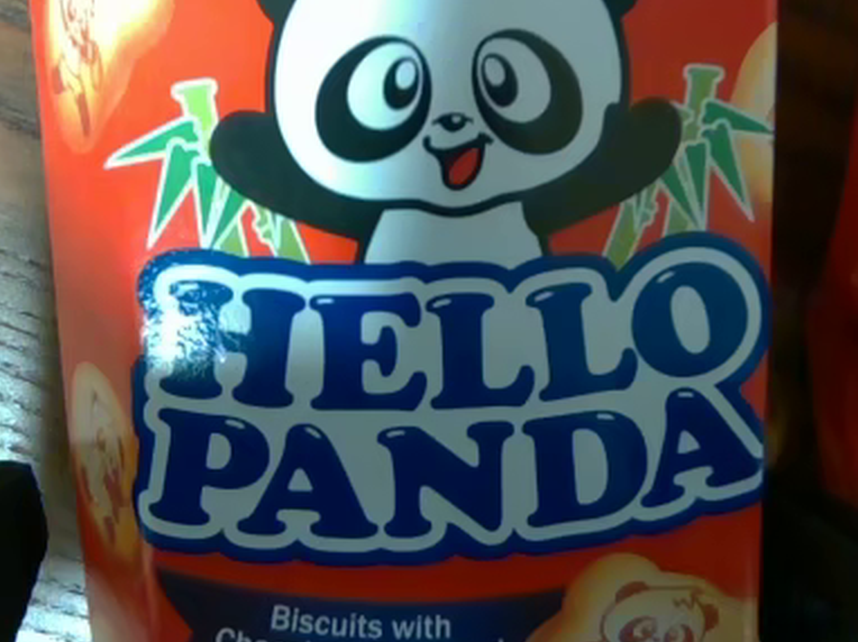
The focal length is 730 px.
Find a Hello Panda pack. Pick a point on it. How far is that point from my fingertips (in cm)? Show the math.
Where the fingertips would meet: pixel (380, 505), depth ~ 9.5 cm
Hello Panda pack: pixel (409, 52), depth ~ 6.1 cm
Ahead = object depth - fingertip depth = 6.1 - 9.5 = -3.4 cm
Right of the fingertips ~ 0.3 cm
Down from the fingertips ~ -5.0 cm
Distance = sqrt(ahead**2 + right**2 + down**2) = sqrt((-3.4)**2 + 0.3**2 + (-5.0)**2) = 6.1 cm
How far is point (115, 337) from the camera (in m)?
0.067
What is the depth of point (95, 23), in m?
0.063
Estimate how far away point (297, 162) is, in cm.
6.2
